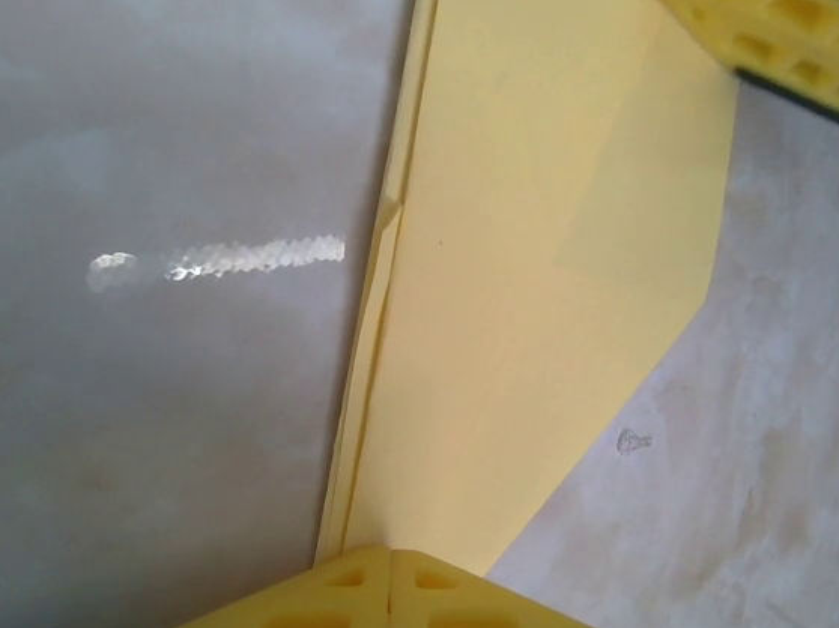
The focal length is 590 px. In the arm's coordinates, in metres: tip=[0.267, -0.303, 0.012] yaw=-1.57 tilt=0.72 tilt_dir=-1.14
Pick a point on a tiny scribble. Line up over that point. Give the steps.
Tiny scribble: at (627, 442)
Spot straight below the gripper: (380, 572)
Error right in the image ≈ 0.067 m
Error up in the image ≈ 0.010 m
Image right, in the arm's axes = (cos(yaw), sin(yaw)) = (cos(-1.57), sin(-1.57)) = (0.001, -1.000)
Image up, in the arm's axes = (-sin(yaw), cos(yaw)) = (1.000, 0.001)
Move = error right × image right + error up × image up = 0.067 × (0.001, -1.000) + 0.010 × (1.000, 0.001) = (0.010, -0.067) m
Goal = tip + move = (0.267, -0.303) + (0.010, -0.067) = (0.277, -0.370) m
Distance to move = √(0.010² + (-0.067)²) = 0.068 m
Lined up to begin with (within 0.02 m)? 0.068 ≥ 0.02, so no
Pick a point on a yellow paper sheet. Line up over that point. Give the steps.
Yellow paper sheet: at (548, 227)
Spot straight below the gripper: (380, 572)
Error right in the image ≈ 0.035 m
Error up in the image ≈ 0.056 m
Image right, in the arm's axes = (cos(yaw), sin(yaw)) = (cos(-1.57), sin(-1.57)) = (0.001, -1.000)
Image up, in the arm's axes = (-sin(yaw), cos(yaw)) = (1.000, 0.001)
Move = error right × image right + error up × image up = 0.035 × (0.001, -1.000) + 0.056 × (1.000, 0.001) = (0.056, -0.035) m
Goal = tip + move = (0.267, -0.303) + (0.056, -0.035) = (0.323, -0.338) m
Distance to move = √(0.056² + (-0.035)²) = 0.066 m
Lined up to begin with (within 0.02 m)? 0.066 ≥ 0.02, so no
